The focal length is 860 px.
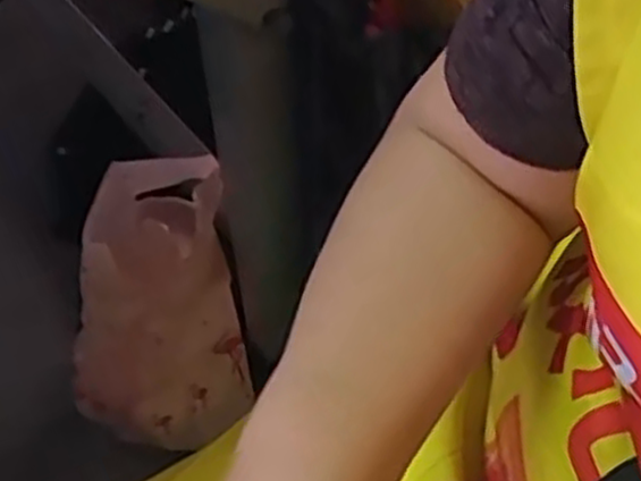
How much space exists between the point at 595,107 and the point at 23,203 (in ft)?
4.818

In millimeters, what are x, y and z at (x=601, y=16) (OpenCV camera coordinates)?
(84, -67, 260)

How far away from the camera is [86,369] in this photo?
90.4 centimetres

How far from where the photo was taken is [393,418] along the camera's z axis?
0.859 ft

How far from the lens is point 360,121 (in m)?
1.302

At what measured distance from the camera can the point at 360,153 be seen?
4.332ft

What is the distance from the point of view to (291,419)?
24.4 cm

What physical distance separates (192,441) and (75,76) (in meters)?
0.553

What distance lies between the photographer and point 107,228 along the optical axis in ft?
2.962

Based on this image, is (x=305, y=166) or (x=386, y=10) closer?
(x=305, y=166)

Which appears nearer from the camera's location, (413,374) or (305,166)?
(413,374)

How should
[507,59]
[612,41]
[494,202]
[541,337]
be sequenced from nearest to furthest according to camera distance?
[612,41] < [507,59] < [494,202] < [541,337]

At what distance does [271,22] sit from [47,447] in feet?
2.432

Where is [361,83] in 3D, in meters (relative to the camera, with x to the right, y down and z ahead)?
(0.061, -0.234, 1.278)

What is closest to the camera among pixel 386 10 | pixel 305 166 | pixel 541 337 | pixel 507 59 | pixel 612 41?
pixel 612 41

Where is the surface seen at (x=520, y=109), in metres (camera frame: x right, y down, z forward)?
(0.069, -0.045, 0.299)

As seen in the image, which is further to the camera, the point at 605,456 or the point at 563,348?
the point at 563,348

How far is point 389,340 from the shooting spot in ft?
0.886

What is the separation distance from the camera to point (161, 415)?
932 millimetres

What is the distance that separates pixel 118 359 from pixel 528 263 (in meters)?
0.625

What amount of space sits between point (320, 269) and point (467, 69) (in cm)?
9.0

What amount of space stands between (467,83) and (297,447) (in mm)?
151

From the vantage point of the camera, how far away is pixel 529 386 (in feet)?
1.214
